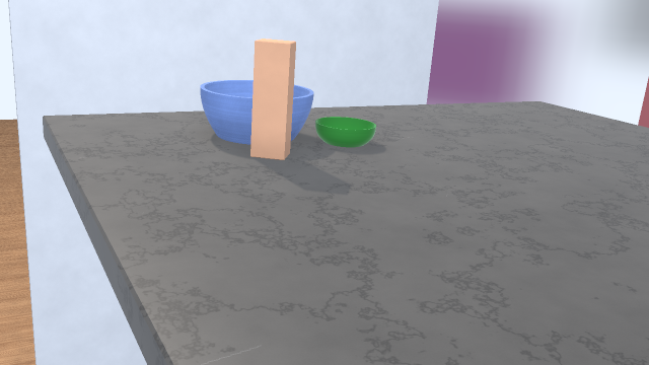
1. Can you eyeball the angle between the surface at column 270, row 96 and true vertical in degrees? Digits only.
0
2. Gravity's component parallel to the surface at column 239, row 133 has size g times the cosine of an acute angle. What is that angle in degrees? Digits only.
28
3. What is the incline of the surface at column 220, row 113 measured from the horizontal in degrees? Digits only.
74
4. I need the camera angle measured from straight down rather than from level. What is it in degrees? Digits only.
73
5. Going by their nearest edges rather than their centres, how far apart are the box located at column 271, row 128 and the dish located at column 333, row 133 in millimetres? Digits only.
59
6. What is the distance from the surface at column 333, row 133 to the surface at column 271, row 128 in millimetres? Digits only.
97
